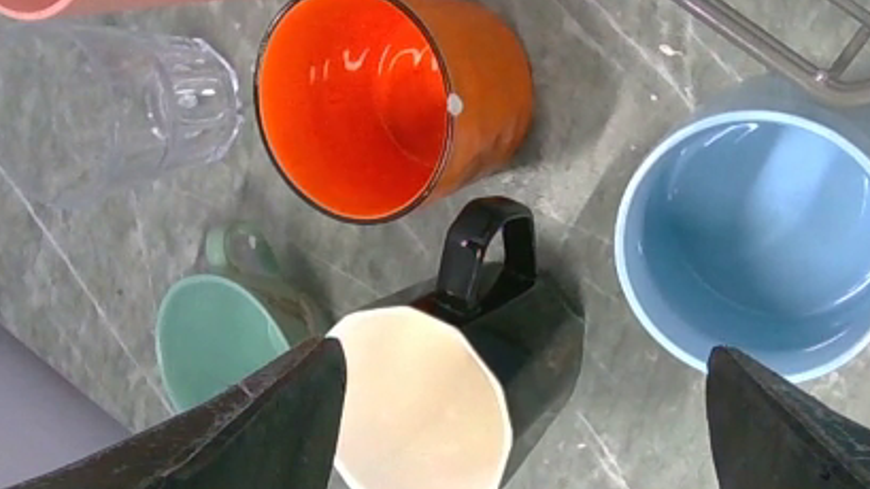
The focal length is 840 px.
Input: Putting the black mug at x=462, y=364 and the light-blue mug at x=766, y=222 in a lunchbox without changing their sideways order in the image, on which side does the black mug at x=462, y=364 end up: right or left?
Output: left
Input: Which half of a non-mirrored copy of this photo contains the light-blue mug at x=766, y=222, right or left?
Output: right
